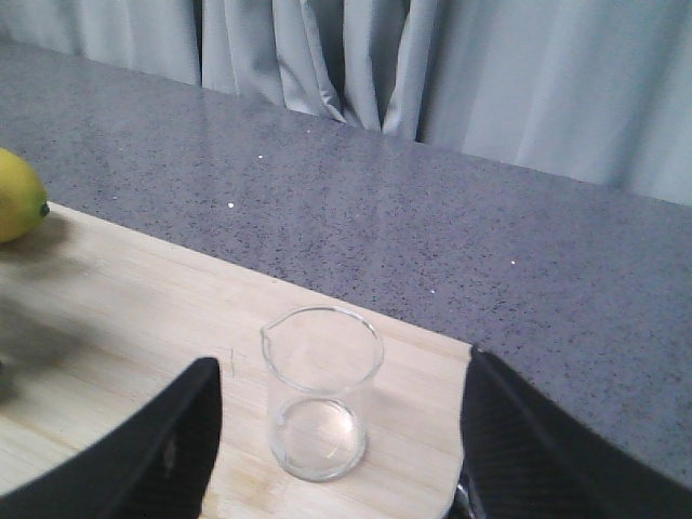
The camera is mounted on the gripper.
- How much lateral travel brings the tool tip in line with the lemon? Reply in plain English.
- Just about 7.7 inches to the left.
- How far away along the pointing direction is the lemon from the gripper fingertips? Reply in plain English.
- It's 8.7 inches.
